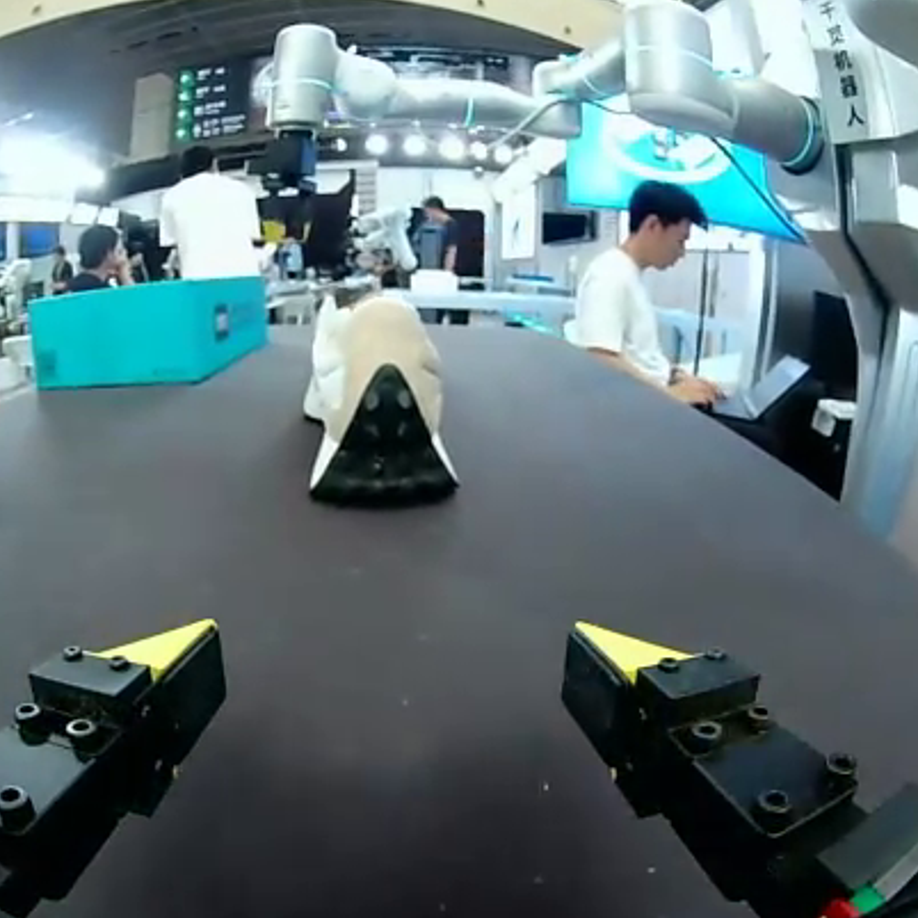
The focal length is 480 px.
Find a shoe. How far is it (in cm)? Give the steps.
Location: (384, 457)
Opposite edges: (384, 298), (384, 503)
Span in the image = 503 - 298 = 205 px
Actual span ≈ 12.2 cm
Distance from the camera = focal length * actual span / span in the image = 480 * 12.2 / 205 = 28.6 cm
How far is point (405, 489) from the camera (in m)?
0.287
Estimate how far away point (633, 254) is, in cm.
122.2
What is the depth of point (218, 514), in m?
0.282
